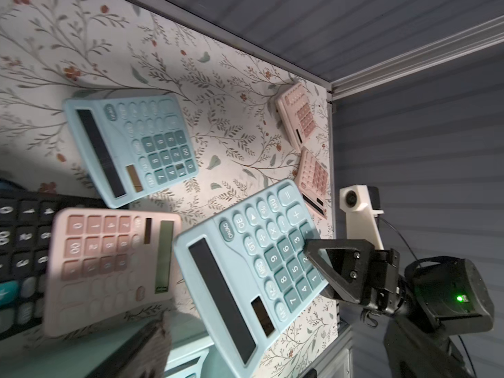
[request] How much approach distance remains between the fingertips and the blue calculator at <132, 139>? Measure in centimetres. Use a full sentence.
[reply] Moving straight along its axis, the tool tip reaches the level of the blue calculator at <132, 139> after 24.0 cm.
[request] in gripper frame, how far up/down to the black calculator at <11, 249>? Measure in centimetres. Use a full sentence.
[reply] For the arm to point straight at the black calculator at <11, 249>, its up/down shift in the tool frame is 3.4 cm down.
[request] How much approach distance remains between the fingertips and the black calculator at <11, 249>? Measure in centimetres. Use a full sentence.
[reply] Moving straight along its axis, the tool tip reaches the level of the black calculator at <11, 249> after 9.4 cm.
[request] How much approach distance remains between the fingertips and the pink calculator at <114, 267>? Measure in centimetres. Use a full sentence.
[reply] Moving straight along its axis, the tool tip reaches the level of the pink calculator at <114, 267> after 14.8 cm.
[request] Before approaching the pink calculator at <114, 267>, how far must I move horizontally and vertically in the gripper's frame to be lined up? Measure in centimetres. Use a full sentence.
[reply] To line the gripper up with the pink calculator at <114, 267> in its own frame, it should move 19.0 cm to the left and 10.2 cm down.
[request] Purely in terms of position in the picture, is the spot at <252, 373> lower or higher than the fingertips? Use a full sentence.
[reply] The spot at <252, 373> is lower in the picture.
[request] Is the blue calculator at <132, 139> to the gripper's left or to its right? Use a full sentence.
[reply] Relative to the end effector, the blue calculator at <132, 139> falls on the left.
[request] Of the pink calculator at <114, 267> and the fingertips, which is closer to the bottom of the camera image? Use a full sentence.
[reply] The fingertips are closer to the bottom edge than the pink calculator at <114, 267>.
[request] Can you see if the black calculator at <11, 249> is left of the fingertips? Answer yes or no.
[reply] Yes
